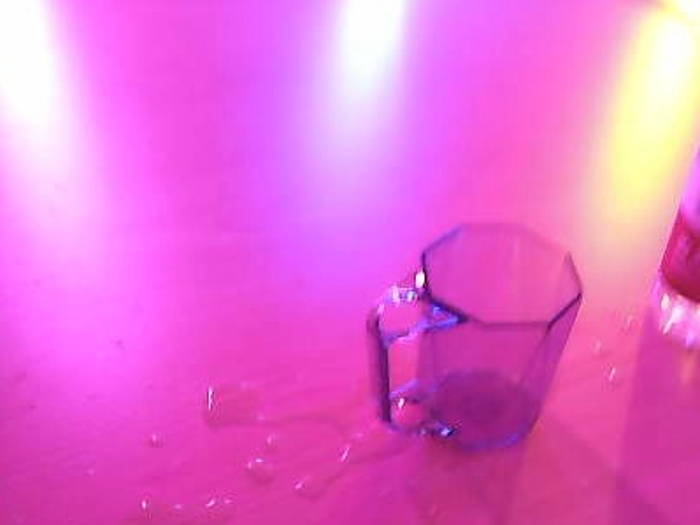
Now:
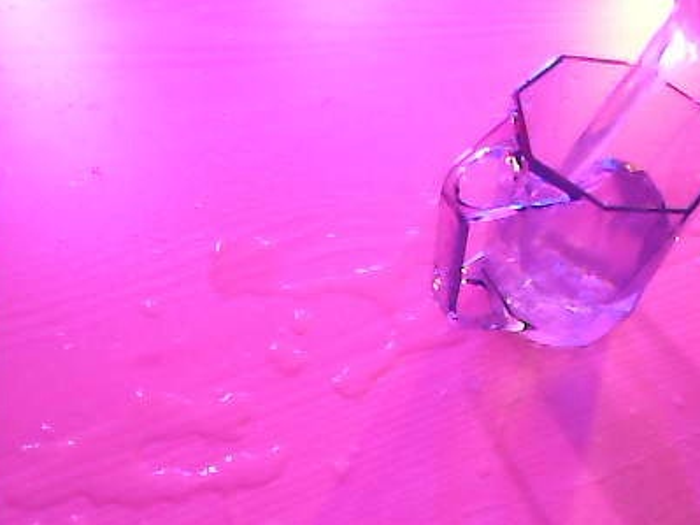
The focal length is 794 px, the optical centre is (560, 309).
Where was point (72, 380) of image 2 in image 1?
[94, 496]
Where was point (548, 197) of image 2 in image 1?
[443, 320]
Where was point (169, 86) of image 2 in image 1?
[178, 279]
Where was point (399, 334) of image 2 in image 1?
[352, 448]
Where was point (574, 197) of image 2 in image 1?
[463, 319]
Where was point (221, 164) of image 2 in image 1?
[216, 331]
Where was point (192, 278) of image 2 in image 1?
[189, 416]
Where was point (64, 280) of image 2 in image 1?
[91, 424]
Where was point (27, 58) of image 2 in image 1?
[70, 267]
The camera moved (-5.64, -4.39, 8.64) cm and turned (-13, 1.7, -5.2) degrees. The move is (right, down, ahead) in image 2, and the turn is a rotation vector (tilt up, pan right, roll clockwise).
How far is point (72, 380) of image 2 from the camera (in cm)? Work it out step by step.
In image 1: (94, 496)
Lens distortion: small
With the camera's turn undone = (94, 496) rotated by (13, -1.7, 5.2) degrees = (65, 271)
Parallax in y = 271 − 380 = -109 px
Pixels from centre = 271 − 309 = -38 px
Depth = (focal length × move down − pixels from centre × move ahead) ÷ parallax = (794 × (-4.39) − (-38) × 8.64) ÷ (-109) = (-3485.66 − (-328.32)) ÷ (-109) = -3157.34 ÷ (-109) = 29.0 cm
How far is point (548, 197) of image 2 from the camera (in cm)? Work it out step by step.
In image 1: (443, 320)
Lens distortion: small
With the camera's turn undone = (443, 320) rotated by (13, -1.7, 5.2) degrees = (423, 125)
Parallax in x = 423 − 548 = -125 px
Pixels from centre = 423 − 560 = -137 px
Depth = (focal length × move right − pixels from centre × move ahead) ÷ parallax = (794 × (-5.64) − (-137) × 8.64) ÷ (-125) = (-4478.16 − (-1183.68)) ÷ (-125) = -3294.48 ÷ (-125) = 26.4 cm
